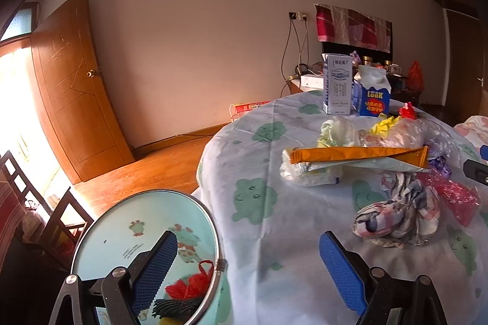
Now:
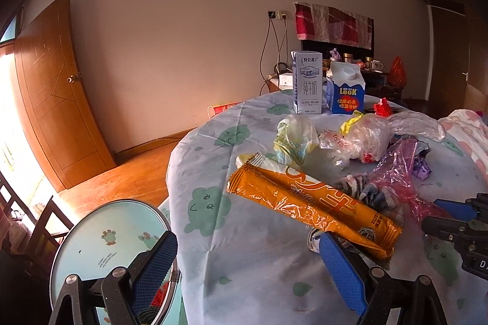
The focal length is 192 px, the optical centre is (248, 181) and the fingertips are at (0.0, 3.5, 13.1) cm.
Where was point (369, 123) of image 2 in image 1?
[408, 127]
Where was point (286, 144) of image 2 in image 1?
[330, 143]
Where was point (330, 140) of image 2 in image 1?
[371, 143]
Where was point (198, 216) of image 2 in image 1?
[245, 206]
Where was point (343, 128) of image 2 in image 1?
[374, 129]
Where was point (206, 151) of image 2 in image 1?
[245, 145]
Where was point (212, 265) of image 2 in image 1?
[264, 252]
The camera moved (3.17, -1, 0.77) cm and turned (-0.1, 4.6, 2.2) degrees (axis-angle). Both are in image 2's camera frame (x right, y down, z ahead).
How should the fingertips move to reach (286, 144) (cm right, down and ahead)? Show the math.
Match in image 1: (330, 143)
Lens distortion: too large to triangulate
Depth: about 22.8 cm
Right of the camera: about 4.7 cm
Down from the camera: about -4.5 cm
Offset = (right, down, depth) - fingertips = (4.7, -4.5, 22.8) - (0.0, 3.5, 13.1) = (4.7, -8.0, 9.7) cm
Between the fingers? no
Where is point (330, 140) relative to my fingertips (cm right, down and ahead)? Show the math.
Match in image 1: (371, 143)
Lens distortion: too large to triangulate
Depth: about 20.8 cm
Right of the camera: about 9.8 cm
Down from the camera: about -4.8 cm
Offset = (right, down, depth) - fingertips = (9.8, -4.8, 20.8) - (0.0, 3.5, 13.1) = (9.8, -8.3, 7.7) cm
Between the fingers? no
